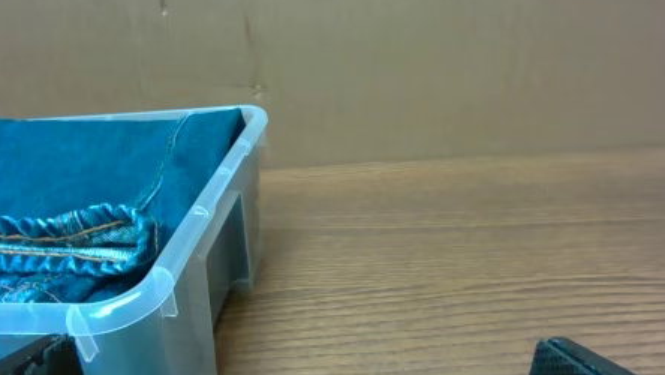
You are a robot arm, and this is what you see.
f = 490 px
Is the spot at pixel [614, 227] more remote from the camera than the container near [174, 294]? Yes.
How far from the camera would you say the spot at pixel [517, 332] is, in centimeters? 35.3 cm.
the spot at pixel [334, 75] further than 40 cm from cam Yes.
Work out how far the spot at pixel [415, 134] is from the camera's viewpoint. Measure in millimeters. 630 mm.
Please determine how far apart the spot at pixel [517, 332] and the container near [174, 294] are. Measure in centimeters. 24.8 cm.
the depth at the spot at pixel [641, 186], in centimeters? 53.0 cm.
